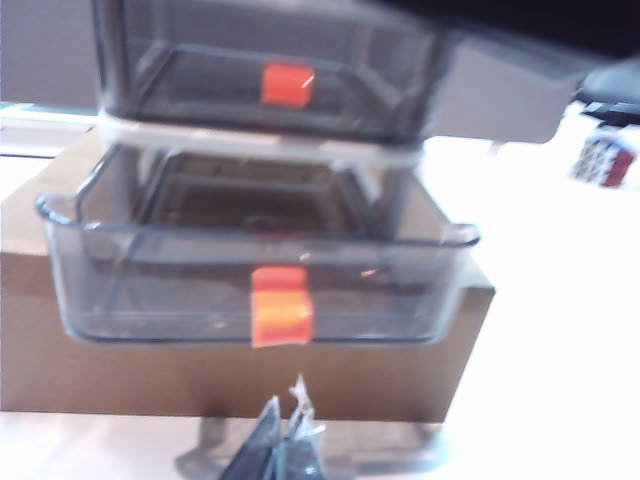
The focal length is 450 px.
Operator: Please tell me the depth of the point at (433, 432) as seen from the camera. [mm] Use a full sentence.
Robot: The distance from the camera to the point at (433, 432) is 256 mm.
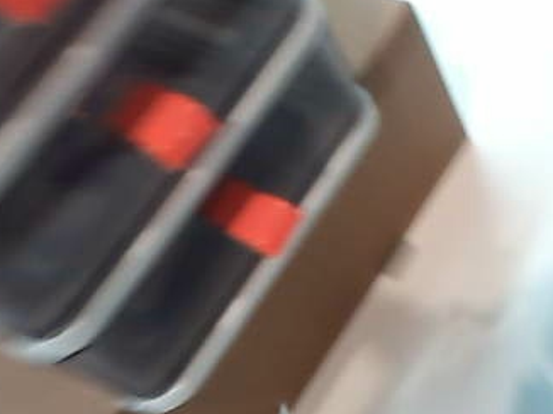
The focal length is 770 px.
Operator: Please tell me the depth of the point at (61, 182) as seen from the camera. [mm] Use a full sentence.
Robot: The distance from the camera to the point at (61, 182) is 193 mm.
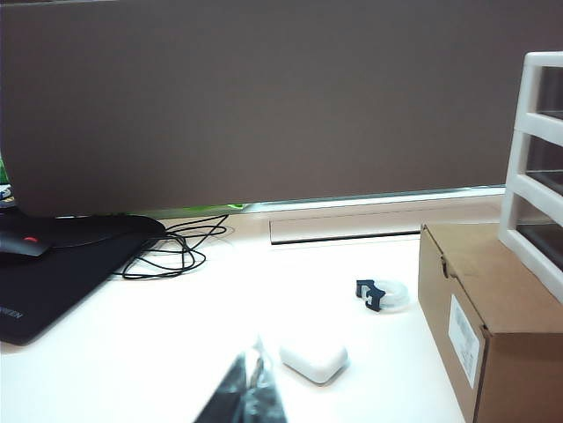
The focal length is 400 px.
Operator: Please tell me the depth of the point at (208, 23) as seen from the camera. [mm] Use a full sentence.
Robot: The distance from the camera to the point at (208, 23) is 599 mm.
